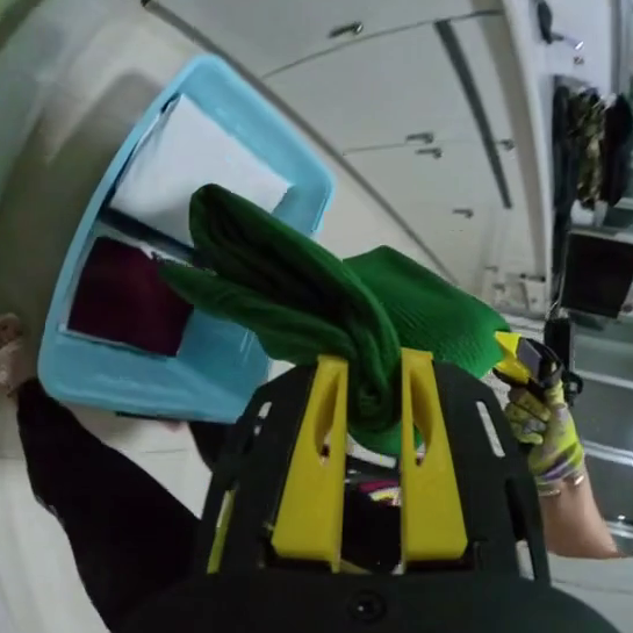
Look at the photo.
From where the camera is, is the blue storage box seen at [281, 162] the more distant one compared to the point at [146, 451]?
Nope.
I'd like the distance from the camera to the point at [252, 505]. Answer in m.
About 0.068 m.
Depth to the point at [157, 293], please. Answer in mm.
About 523 mm.
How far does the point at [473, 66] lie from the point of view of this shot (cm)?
About 42.8 cm.
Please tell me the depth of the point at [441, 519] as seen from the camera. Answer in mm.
About 58 mm.
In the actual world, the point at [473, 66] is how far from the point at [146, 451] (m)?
About 0.973 m.
